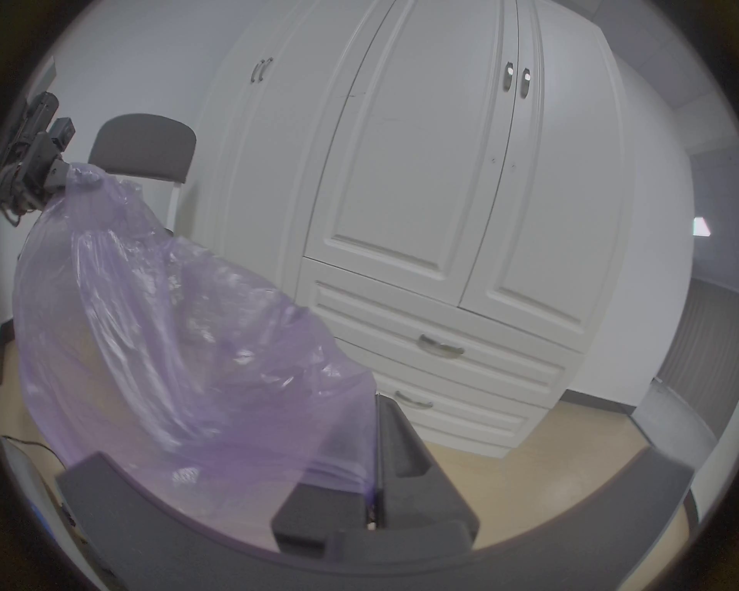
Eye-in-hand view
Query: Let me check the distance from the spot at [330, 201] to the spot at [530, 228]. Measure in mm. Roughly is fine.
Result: About 462 mm
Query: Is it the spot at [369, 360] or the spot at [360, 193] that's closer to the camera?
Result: The spot at [360, 193]
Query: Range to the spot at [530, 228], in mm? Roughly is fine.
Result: About 344 mm
